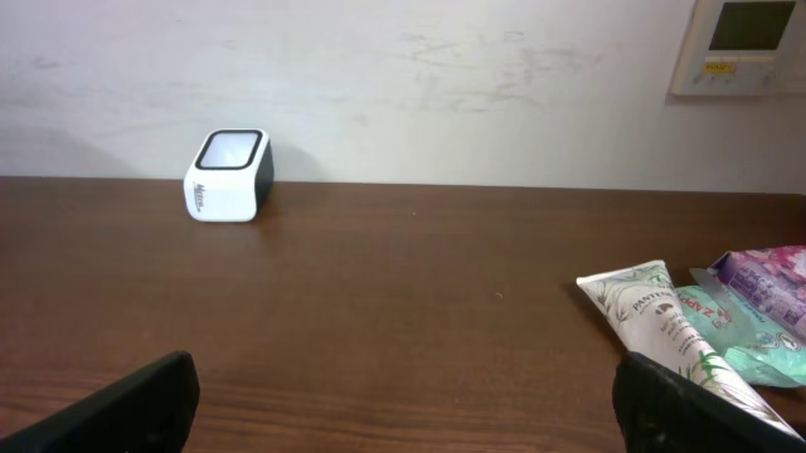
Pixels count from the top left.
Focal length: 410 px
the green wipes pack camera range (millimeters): 268
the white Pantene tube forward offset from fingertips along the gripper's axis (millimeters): 211
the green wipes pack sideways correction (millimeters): right by 243
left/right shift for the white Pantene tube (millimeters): right by 190
